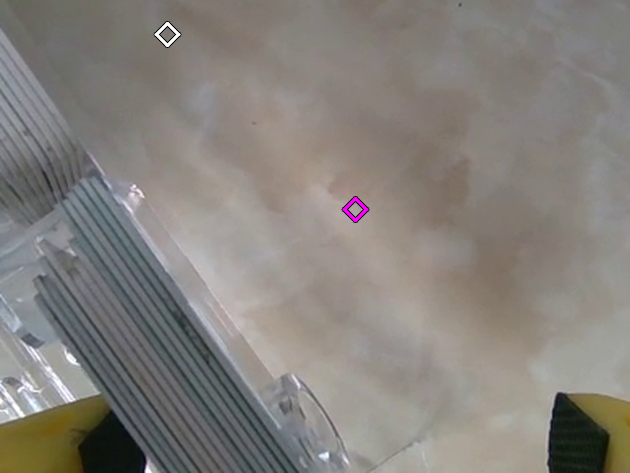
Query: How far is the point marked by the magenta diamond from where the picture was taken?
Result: 7 inches
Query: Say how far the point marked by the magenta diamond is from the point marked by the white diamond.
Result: 3 inches
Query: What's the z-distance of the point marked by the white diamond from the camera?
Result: 7 inches
